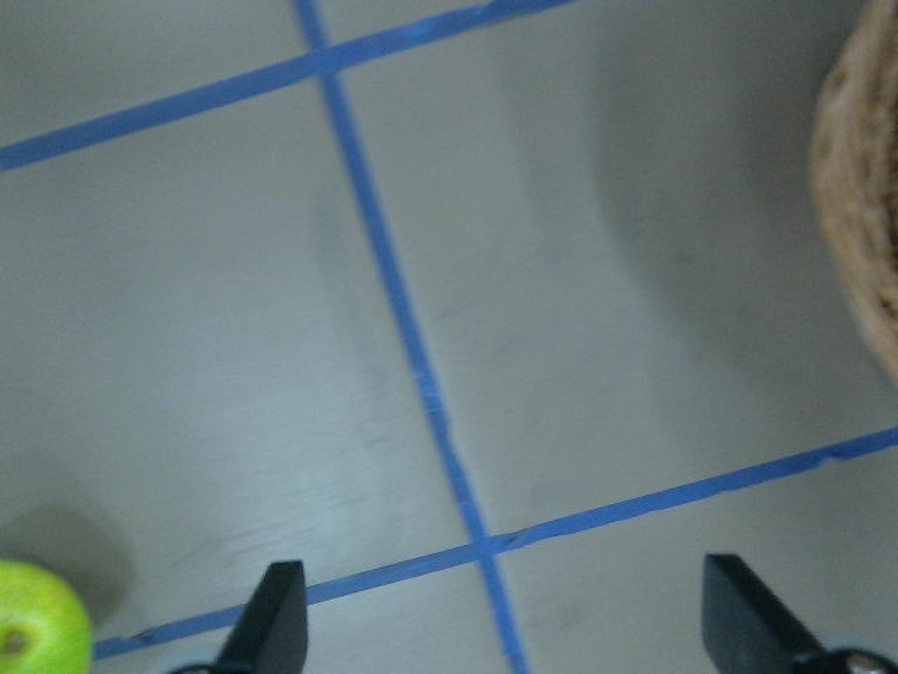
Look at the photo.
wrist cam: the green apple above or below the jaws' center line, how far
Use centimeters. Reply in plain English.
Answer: Roughly 8.4 cm down.
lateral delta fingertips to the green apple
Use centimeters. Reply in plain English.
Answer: That's 19.3 cm left.
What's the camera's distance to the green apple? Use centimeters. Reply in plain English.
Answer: I'd say 28.9 cm.
